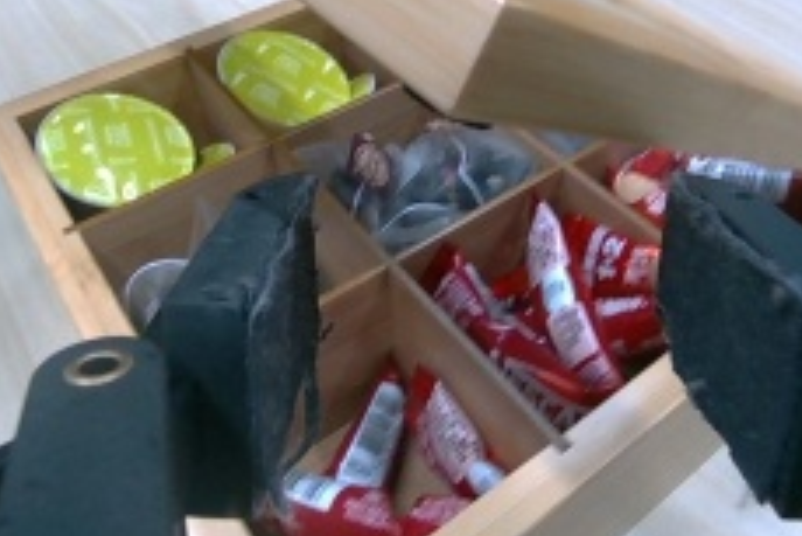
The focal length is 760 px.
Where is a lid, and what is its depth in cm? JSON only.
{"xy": [117, 152], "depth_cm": 27.0}
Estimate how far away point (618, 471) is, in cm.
18.3
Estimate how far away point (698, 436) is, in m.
0.22
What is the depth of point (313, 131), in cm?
26.5
